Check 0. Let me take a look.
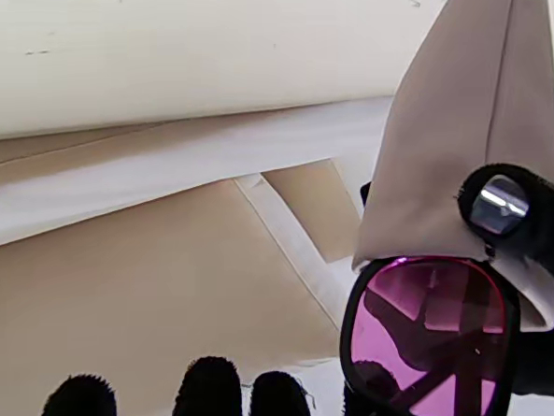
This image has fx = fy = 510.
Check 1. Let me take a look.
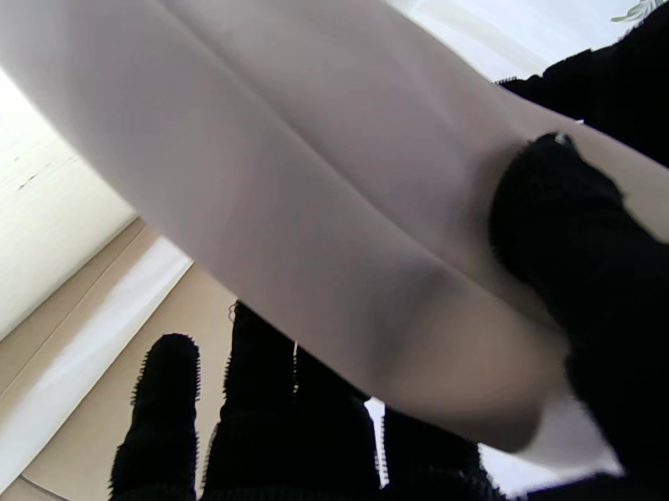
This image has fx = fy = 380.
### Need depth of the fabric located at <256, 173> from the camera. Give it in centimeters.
Measured from the camera, the fabric located at <256, 173> is 8.4 cm away.

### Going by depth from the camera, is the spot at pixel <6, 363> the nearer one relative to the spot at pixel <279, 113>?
no

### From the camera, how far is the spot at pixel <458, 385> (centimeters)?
The spot at pixel <458, 385> appears at a camera distance of 7.8 cm.

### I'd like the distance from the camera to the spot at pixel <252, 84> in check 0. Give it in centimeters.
The camera sees the spot at pixel <252, 84> in check 0 at a depth of 47.3 cm.

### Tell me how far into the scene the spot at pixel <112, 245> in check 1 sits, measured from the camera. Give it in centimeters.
Measured from the camera, the spot at pixel <112, 245> in check 1 is 40.3 cm away.

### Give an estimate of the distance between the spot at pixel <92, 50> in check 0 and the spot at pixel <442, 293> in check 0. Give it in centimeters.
The spot at pixel <442, 293> in check 0 lies at a distance from the spot at pixel <92, 50> in check 0 of about 27.6 cm.

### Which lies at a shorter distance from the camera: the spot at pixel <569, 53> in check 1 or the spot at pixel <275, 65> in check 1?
Of the spot at pixel <569, 53> in check 1 and the spot at pixel <275, 65> in check 1, the lower depth value goes to the spot at pixel <275, 65> in check 1.

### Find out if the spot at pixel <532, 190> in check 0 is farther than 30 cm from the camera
no

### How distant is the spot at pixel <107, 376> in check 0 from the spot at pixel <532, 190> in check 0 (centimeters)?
The actual distance between the spot at pixel <532, 190> in check 0 and the spot at pixel <107, 376> in check 0 is close to 42.1 cm.

